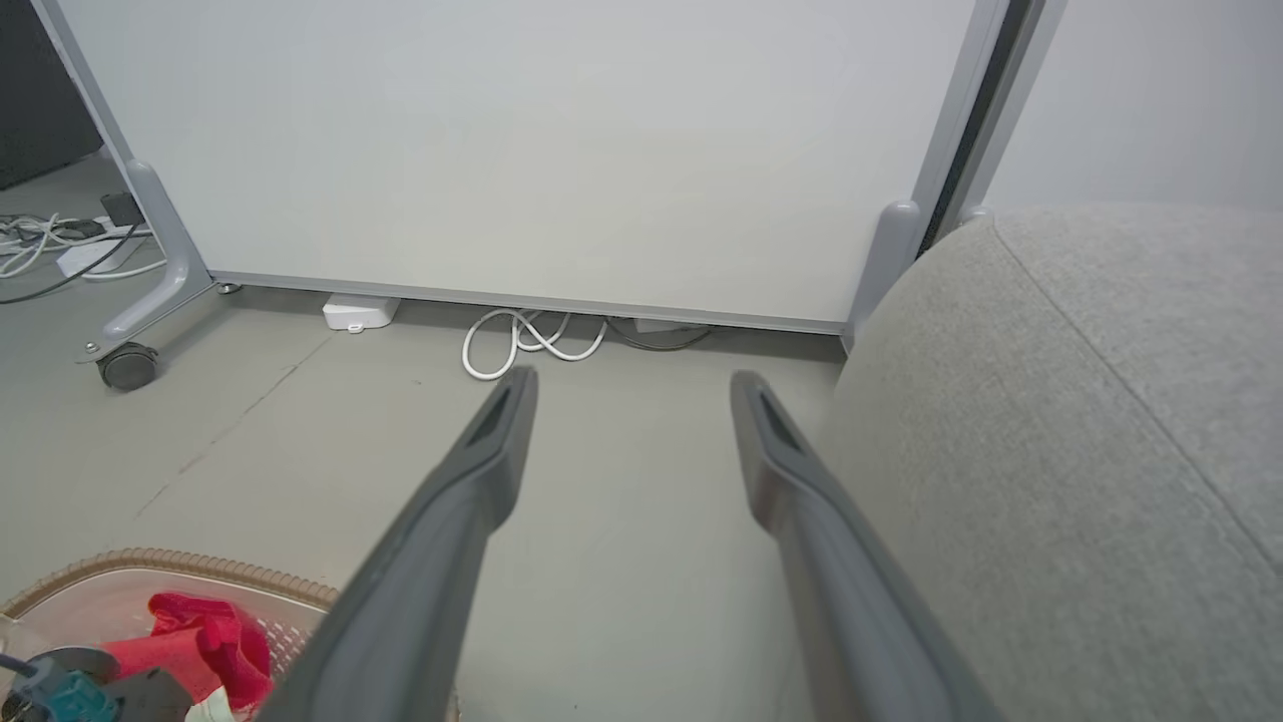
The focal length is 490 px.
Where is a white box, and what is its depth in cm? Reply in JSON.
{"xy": [359, 313], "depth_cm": 72.5}
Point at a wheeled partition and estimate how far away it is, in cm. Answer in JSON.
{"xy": [501, 150], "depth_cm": 54.5}
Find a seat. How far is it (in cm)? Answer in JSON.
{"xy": [1053, 451], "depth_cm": 15.6}
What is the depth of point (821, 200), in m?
0.531
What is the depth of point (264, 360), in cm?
67.6
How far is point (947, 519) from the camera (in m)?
0.188
